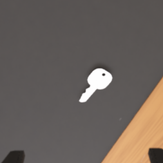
Work out how far the spot at pixel (87, 12) is from the key located at (96, 82). Tell me briefly.
Around 6.3 centimetres.
Compare the depth of the spot at pixel (44, 26) and the spot at pixel (146, 102); which is closer to the camera? Tell me briefly.
Pretty sure it's the spot at pixel (44, 26).
What distance separates the key located at (96, 82) from the camera? Tell me briefly.
Its depth is about 22.0 centimetres.
Measure the spot at pixel (32, 103) to the spot at pixel (44, 26), straight line. Tell me briefly.
I get 8.1 centimetres.
